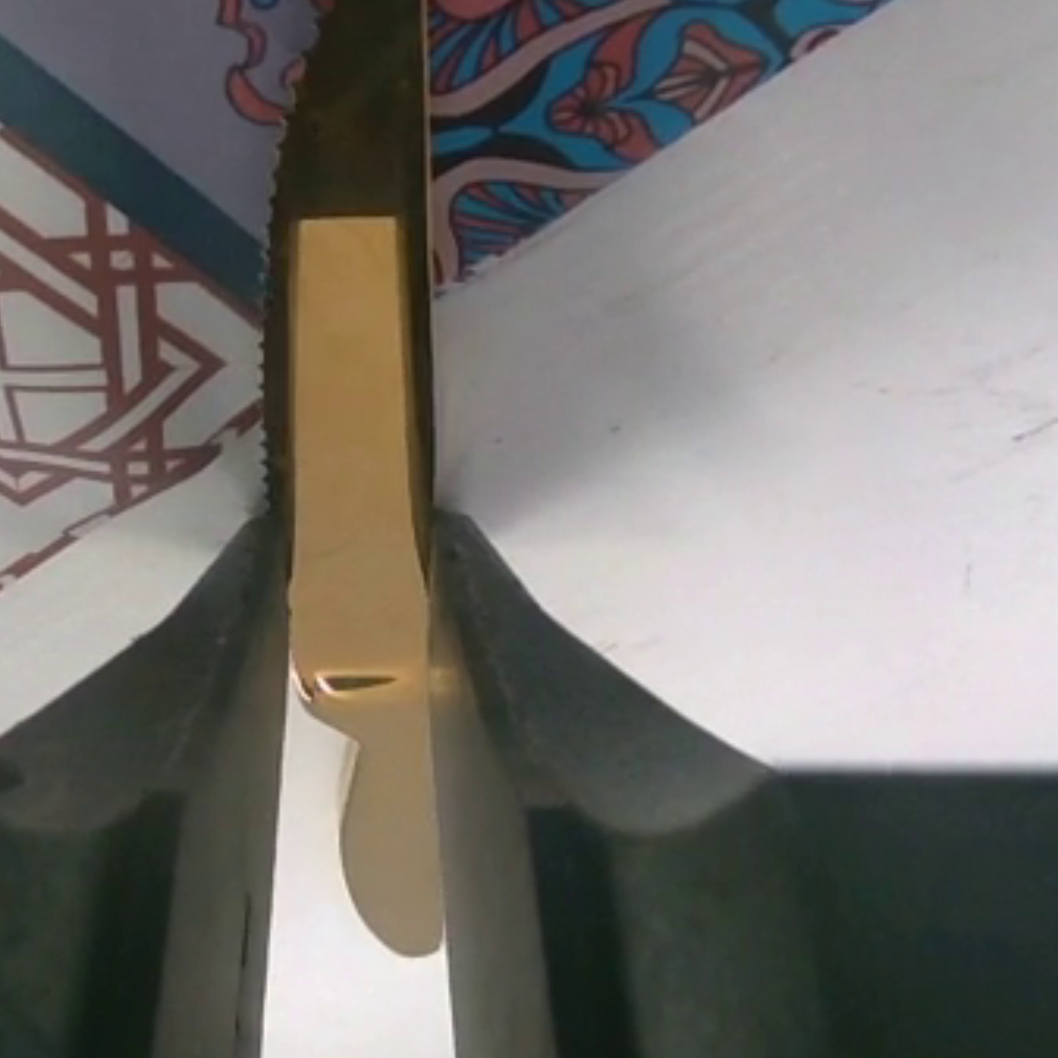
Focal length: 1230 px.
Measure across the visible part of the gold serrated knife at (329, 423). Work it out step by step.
True span ≈ 1.7 cm
Opposite edges: (268, 424), (432, 422)
Span in pixels = √((432 − 268)² + (424 − 422)²) = 164 px
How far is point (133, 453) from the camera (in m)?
0.13
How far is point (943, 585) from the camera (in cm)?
16.4
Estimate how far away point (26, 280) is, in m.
0.11
